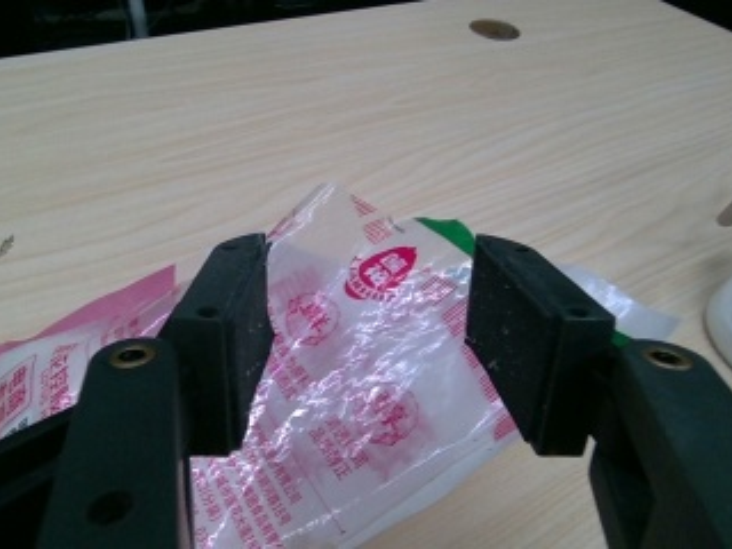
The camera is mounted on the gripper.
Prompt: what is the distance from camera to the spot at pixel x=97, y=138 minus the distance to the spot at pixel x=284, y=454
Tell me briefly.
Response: by 0.165 m

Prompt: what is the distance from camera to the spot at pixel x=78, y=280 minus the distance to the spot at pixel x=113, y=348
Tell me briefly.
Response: by 0.166 m

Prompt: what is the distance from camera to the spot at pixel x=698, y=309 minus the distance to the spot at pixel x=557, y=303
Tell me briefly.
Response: by 0.190 m

